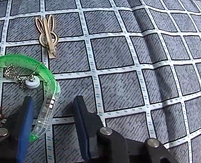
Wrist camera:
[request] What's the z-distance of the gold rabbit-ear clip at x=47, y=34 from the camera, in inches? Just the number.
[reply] 5.8
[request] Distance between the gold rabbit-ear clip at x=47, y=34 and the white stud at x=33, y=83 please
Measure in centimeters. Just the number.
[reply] 5.5
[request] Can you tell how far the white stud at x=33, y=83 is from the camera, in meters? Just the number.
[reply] 0.124
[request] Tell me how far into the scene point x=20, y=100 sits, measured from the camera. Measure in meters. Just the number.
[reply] 0.123
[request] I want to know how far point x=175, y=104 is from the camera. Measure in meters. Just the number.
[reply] 0.145
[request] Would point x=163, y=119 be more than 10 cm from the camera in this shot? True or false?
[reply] True
